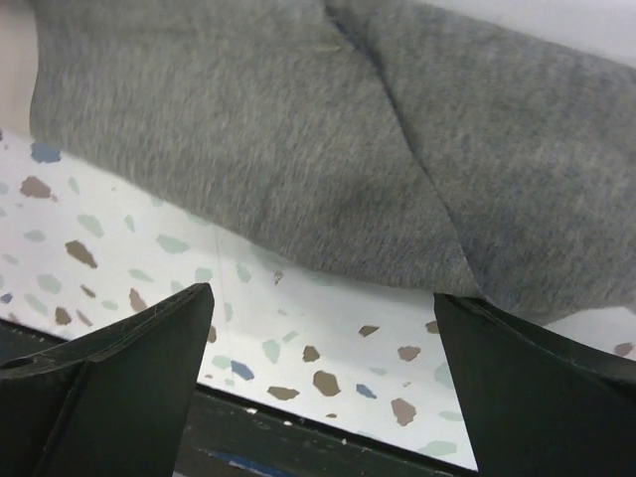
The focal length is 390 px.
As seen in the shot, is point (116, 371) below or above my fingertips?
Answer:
Below.
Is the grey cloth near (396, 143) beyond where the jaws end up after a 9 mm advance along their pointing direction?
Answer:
Yes.
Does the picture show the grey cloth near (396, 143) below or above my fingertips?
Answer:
Above.
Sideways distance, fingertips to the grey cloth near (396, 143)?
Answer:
23 mm right.
